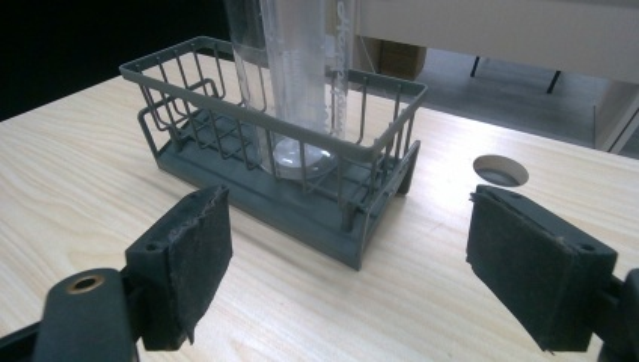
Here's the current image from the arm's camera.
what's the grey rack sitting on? It's on a light wood-grain tabletop.
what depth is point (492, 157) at 0.333 meters
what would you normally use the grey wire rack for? holding or draining items
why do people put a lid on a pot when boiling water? It keeps heat in so the water boils faster.
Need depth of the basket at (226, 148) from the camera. 0.311 meters
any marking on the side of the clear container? pale vertical lettering
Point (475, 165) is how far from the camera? 0.331 meters
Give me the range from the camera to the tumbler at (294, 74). 0.188 meters
